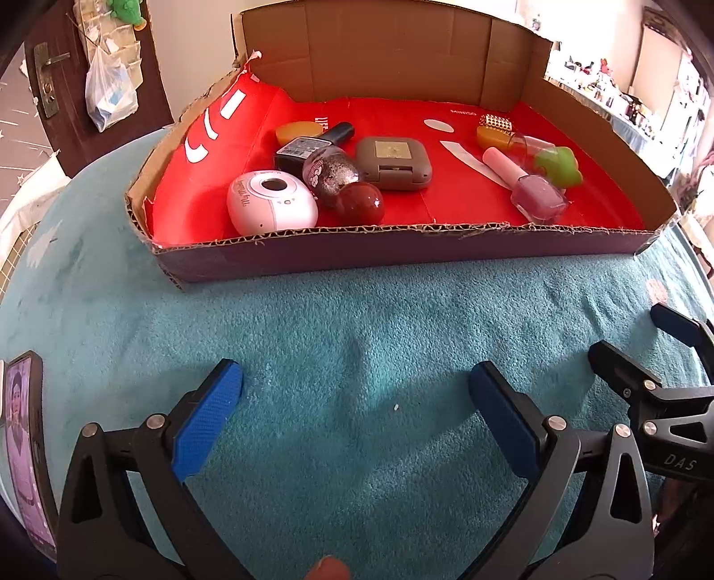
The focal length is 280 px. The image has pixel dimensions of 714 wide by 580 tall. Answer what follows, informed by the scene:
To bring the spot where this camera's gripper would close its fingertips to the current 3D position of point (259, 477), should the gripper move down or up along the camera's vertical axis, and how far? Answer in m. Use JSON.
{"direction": "down", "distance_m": 0.039}

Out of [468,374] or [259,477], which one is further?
[468,374]

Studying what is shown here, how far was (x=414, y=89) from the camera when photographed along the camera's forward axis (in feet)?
0.88

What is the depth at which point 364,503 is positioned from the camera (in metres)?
0.08

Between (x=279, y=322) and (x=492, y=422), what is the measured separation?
99mm

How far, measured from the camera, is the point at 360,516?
75 mm

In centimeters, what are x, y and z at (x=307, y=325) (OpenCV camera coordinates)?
(-2.1, 1.8, 12.1)

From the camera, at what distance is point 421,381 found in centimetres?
10.6

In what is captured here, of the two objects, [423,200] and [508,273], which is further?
[423,200]

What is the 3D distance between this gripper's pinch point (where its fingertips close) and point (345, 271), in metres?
0.04

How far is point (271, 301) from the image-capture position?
12.7 cm

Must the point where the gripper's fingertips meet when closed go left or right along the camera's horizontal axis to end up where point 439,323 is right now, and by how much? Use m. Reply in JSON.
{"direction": "right", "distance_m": 0.039}

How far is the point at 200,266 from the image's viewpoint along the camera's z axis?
11.1 cm

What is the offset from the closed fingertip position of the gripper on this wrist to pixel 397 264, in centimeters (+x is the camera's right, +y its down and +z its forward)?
(2.1, -4.5, 0.5)

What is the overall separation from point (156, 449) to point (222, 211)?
0.12 meters

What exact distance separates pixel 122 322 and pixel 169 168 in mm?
92

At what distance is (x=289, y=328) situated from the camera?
120 millimetres

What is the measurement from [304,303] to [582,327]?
15.6 centimetres

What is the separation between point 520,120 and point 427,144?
0.20 meters

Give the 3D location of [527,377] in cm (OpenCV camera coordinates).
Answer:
(8.0, 4.3, 10.4)

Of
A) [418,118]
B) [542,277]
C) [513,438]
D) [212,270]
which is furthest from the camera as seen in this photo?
[418,118]

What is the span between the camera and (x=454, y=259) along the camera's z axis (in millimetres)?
136

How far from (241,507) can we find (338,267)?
11.7cm

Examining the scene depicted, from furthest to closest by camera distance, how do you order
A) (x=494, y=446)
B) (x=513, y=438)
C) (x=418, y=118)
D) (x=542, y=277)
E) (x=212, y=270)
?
(x=418, y=118)
(x=542, y=277)
(x=212, y=270)
(x=494, y=446)
(x=513, y=438)

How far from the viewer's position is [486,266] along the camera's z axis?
140 millimetres

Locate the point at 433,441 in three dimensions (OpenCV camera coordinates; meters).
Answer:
(0.031, 0.061, 0.092)

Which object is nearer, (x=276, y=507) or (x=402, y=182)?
(x=276, y=507)
